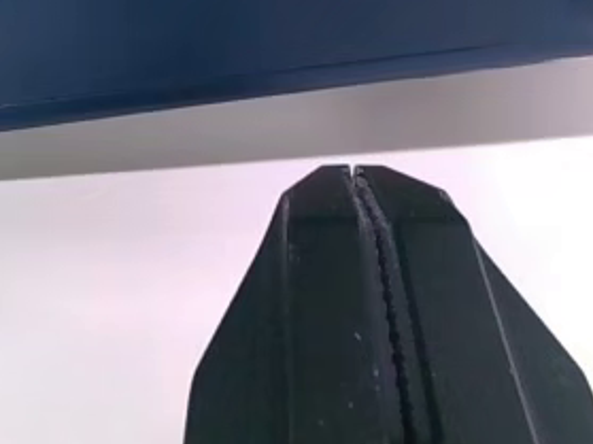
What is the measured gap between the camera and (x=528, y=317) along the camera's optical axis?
0.238 feet

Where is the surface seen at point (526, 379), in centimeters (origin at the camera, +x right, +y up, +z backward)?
(1.8, -1.2, -6.6)

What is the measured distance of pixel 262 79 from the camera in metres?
0.119

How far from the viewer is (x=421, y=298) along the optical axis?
0.231 feet

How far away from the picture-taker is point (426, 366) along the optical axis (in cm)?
6.5

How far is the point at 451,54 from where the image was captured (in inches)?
5.11

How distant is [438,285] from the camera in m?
0.072

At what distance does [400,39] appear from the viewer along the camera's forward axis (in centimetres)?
12.6

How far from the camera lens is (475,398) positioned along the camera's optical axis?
63 millimetres

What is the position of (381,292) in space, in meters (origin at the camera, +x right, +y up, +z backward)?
(0.007, -0.006, -0.071)

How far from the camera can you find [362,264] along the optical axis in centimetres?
7.4
